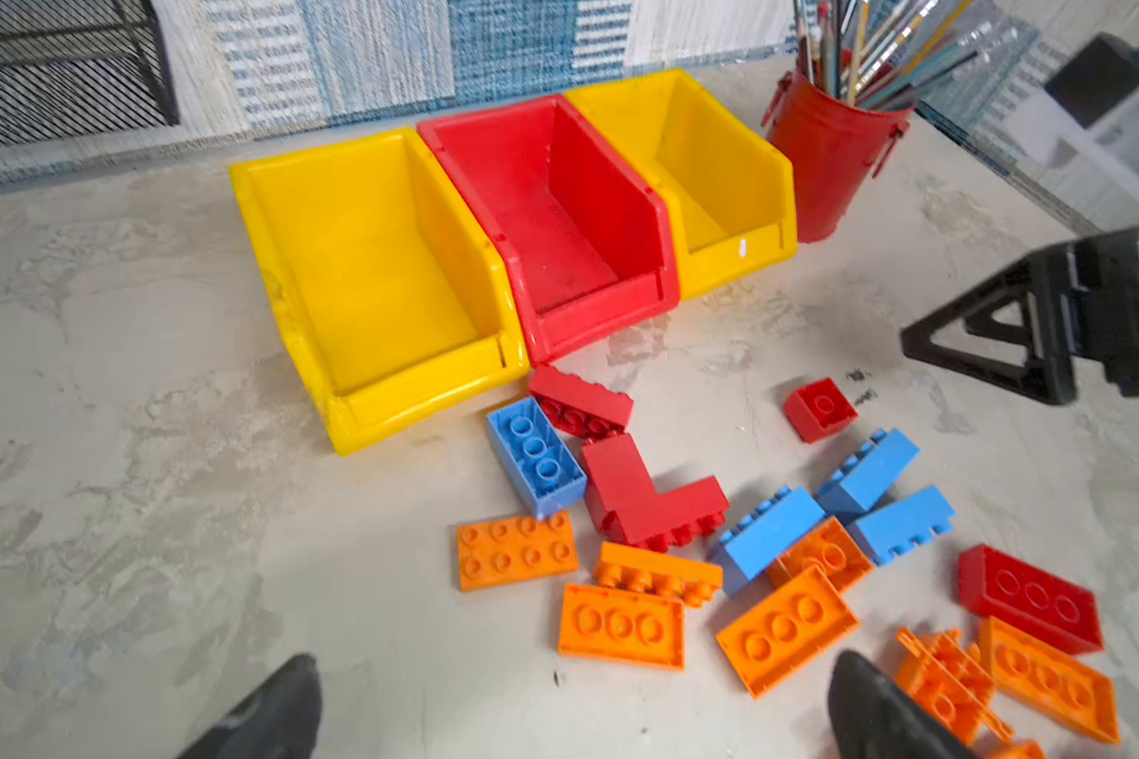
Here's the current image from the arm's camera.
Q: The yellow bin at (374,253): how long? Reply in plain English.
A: The physical length of the yellow bin at (374,253) comes to roughly 18.0 centimeters.
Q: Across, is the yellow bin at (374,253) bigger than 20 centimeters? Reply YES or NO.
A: NO
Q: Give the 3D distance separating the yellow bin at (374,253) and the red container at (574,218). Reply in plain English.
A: As the crow flies, the yellow bin at (374,253) to the red container at (574,218) is 16.0 centimeters.
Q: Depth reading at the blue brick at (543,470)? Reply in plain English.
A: Looking through the camera, the blue brick at (543,470) is about 29.7 centimeters away.
